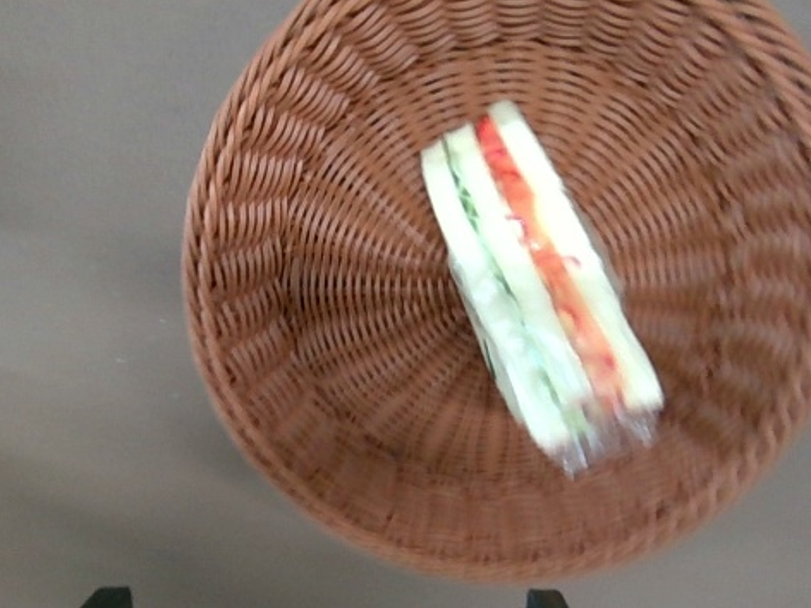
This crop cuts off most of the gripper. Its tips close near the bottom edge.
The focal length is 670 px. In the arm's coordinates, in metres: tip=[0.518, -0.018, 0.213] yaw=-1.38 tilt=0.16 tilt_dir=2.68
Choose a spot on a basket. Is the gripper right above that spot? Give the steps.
Basket: pixel (686, 119)
Going straight down, the gripper lands at: (396, 374)
Offset right in the image ≈ 0.132 m
Offset up in the image ≈ 0.124 m
Image right, in the arm's axes = (cos(yaw), sin(yaw)) = (cos(-1.38), sin(-1.38)) = (0.190, -0.982)
Image up, in the arm's axes = (-sin(yaw), cos(yaw)) = (0.982, 0.190)
Move = offset right × image right + offset up × image up = 0.132 × (0.190, -0.982) + 0.124 × (0.982, 0.190) = (0.147, -0.106) m
Goal = tip + move = (0.518, -0.018) + (0.147, -0.106) = (0.665, -0.124) m
Distance to move = √(0.147² + (-0.106)²) = 0.181 m
Lined up (within 0.02 m)? 0.181 ≥ 0.02, so no
